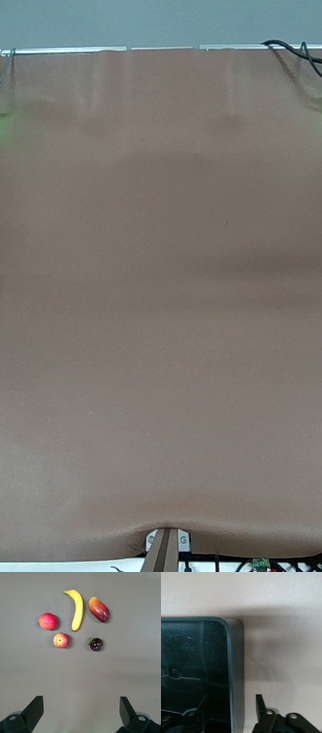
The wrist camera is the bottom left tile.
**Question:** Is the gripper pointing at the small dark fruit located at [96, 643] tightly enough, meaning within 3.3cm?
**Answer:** no

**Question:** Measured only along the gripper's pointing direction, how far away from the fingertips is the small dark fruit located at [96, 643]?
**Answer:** 0.42m

